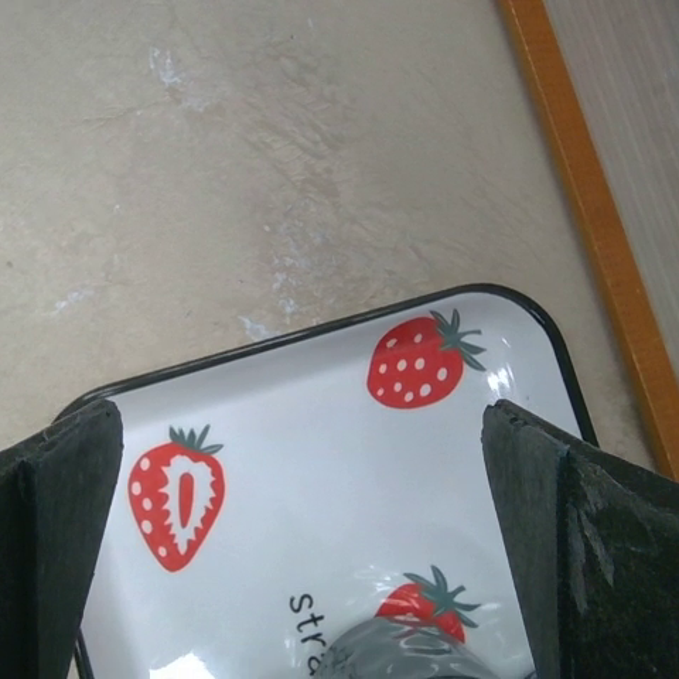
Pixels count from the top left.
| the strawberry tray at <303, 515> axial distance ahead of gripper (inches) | 1.7 |
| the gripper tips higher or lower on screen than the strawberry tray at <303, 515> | higher |
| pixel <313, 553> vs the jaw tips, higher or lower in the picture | lower |
